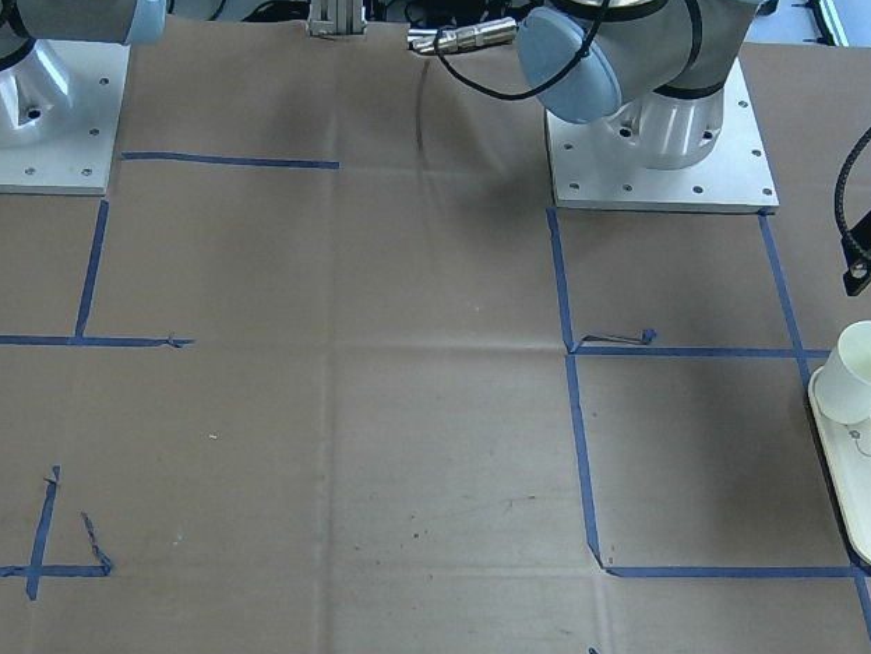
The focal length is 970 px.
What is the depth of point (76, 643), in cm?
81.2
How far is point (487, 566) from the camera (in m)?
0.863
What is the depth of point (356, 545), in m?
0.868
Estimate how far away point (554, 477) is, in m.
0.908
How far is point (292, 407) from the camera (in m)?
0.937
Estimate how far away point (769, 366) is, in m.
0.986
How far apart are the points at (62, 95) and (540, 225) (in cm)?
54.8
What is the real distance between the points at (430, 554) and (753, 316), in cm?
43.6
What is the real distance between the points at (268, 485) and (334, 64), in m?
0.557
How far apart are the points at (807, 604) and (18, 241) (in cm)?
85.6
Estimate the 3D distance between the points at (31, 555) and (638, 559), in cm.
53.6
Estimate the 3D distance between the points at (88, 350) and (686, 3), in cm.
66.1
